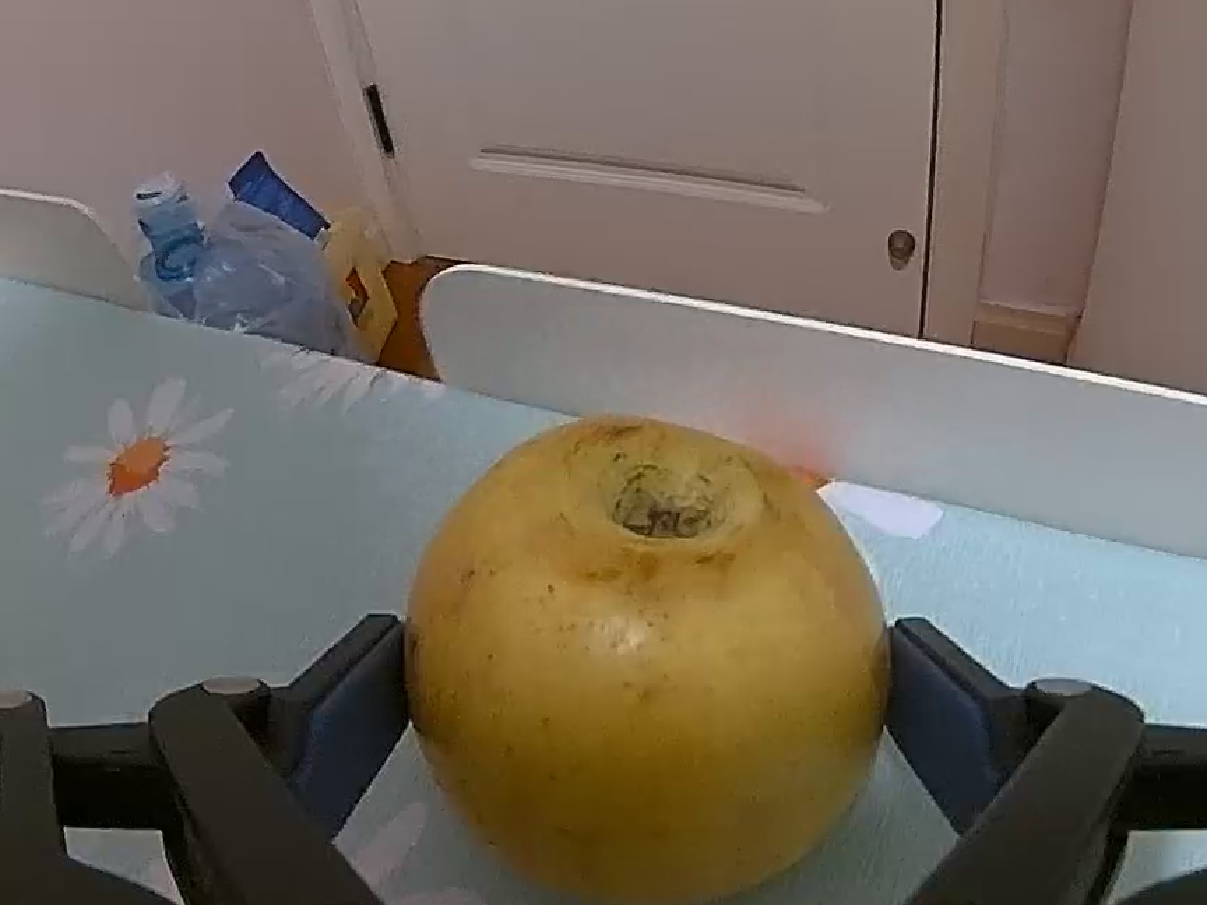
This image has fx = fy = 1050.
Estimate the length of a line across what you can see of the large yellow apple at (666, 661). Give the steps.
Physical span ~ 5.8 cm
Edges: (407, 661), (886, 661)
Apparent span = 886 - 407 = 479 px
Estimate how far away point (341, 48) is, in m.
1.342
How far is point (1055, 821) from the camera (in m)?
0.069
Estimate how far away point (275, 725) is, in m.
0.096
